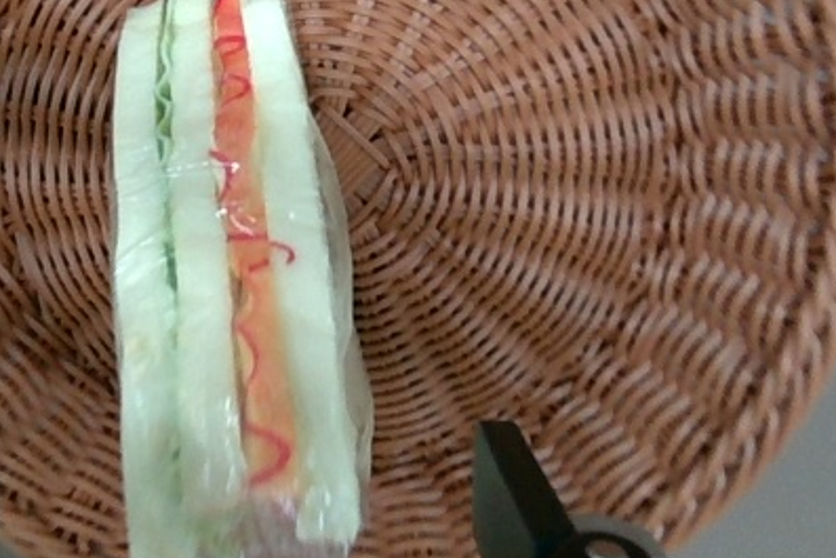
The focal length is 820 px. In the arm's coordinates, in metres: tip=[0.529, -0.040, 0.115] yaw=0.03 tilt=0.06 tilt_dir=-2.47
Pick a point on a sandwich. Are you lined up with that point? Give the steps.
Sandwich: at (234, 310)
Spot straight below the gripper: (241, 426)
Gap right in the picture ≈ -0.003 m
Gap up in the picture ≈ 0.019 m
Picture right, in the arm's axes = (cos(yaw), sin(yaw)) = (cos(0.03), sin(0.03)) = (1.000, 0.030)
Picture up, in the arm's axes = (-sin(yaw), cos(yaw)) = (-0.030, 1.000)
Move = gap right · picture right + gap up · picture up = -0.003 · (1.000, 0.030) + 0.019 · (-0.030, 1.000) = (-0.004, 0.019) m
New position = tip + move = (0.529, -0.040) + (-0.004, 0.019) = (0.525, -0.021) m
Length of the move = √((-0.004)² + 0.019²) = 0.019 m
Lined up (within 0.02 m)? 0.019 < 0.02, so yes
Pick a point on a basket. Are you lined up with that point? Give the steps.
Basket: at (611, 76)
Spot straight below the gripper: (241, 426)
Gap right in the picture ≈ 0.101 m
Gap up in the picture ≈ 0.062 m
Picture right, in the arm's axes = (cos(yaw), sin(yaw)) = (cos(0.03), sin(0.03)) = (1.000, 0.030)
Picture up, in the arm's axes = (-sin(yaw), cos(yaw)) = (-0.030, 1.000)
Move = gap right · picture right + gap up · picture up = 0.101 · (1.000, 0.030) + 0.062 · (-0.030, 1.000) = (0.099, 0.065) m
New position = tip + move = (0.529, -0.040) + (0.099, 0.065) = (0.628, 0.025) m
Length of the move = √(0.099² + 0.065²) = 0.118 m
Lined up (within 0.02 m)? 0.118 ≥ 0.02, so no
